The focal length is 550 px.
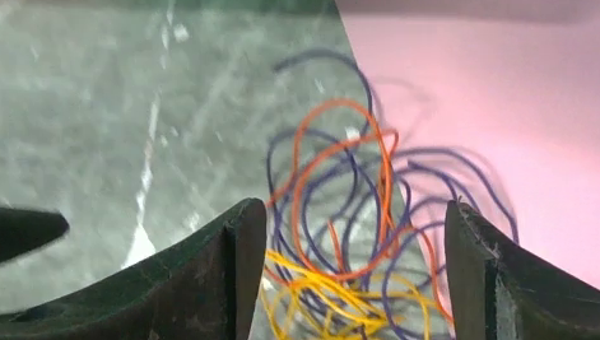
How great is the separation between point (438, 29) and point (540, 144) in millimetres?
70

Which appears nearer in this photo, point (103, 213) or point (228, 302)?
point (228, 302)

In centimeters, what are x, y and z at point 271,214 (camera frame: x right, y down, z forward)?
(-1.4, 2.3, 29.7)

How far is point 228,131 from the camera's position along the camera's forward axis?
30.2 centimetres

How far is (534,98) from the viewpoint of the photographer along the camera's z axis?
0.761ft

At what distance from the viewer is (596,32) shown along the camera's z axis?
0.218m

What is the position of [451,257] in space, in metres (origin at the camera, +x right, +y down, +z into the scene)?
(0.034, 0.019, 0.120)

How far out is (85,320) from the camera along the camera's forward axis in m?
0.074

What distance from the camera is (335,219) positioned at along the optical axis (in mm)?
282

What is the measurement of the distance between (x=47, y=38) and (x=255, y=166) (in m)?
0.156

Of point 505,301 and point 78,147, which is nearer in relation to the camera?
point 505,301

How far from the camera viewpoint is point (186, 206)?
12.59 inches

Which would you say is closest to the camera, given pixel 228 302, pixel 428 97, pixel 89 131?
pixel 228 302

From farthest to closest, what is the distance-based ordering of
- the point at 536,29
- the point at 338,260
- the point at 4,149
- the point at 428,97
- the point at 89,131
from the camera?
the point at 4,149 → the point at 89,131 → the point at 338,260 → the point at 428,97 → the point at 536,29

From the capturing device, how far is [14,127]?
0.368 m

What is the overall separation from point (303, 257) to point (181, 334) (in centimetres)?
20.8

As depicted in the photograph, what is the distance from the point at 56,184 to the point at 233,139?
0.419 feet

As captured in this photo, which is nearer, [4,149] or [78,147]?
[78,147]

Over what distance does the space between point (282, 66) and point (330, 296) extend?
0.120m

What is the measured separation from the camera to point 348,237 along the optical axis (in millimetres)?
280

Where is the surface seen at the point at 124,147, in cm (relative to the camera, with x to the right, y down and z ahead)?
(-10.0, -1.4, 33.3)

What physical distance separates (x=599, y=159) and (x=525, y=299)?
179 millimetres

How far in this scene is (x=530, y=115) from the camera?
0.766ft
